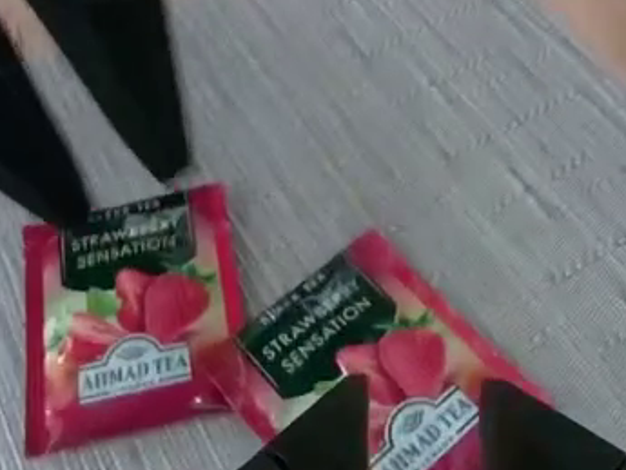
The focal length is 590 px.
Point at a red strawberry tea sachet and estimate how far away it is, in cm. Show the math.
Pixel: (133, 285)
Edges: (25, 341), (238, 294)
Size in the image = √((238 - 25)² + (341 - 294)²) = 218 px
Actual size ≈ 6.6 cm
Distance from the camera = focal length · actual size / size in the image = 590 · 6.6 / 218 = 17.9 cm
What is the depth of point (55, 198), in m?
0.144
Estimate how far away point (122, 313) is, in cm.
17.6
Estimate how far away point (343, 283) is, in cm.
17.7
